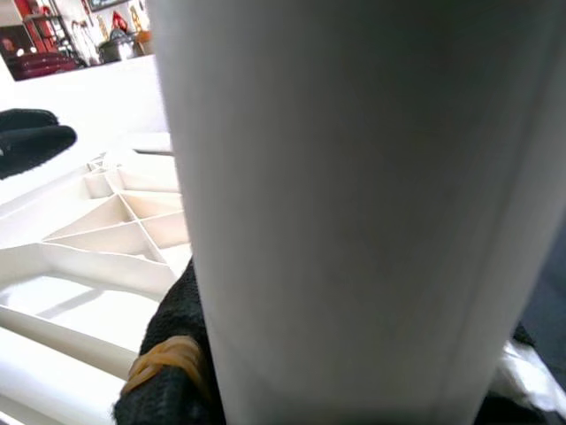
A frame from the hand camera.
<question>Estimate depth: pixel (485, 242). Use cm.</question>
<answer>4.7 cm</answer>
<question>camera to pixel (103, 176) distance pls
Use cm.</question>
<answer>50.6 cm</answer>
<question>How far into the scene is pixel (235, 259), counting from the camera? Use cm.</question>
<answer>5.4 cm</answer>
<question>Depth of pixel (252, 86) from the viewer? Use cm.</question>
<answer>4.2 cm</answer>
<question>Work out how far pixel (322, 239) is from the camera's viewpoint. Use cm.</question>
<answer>4.7 cm</answer>
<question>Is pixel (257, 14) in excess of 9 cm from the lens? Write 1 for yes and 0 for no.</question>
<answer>0</answer>
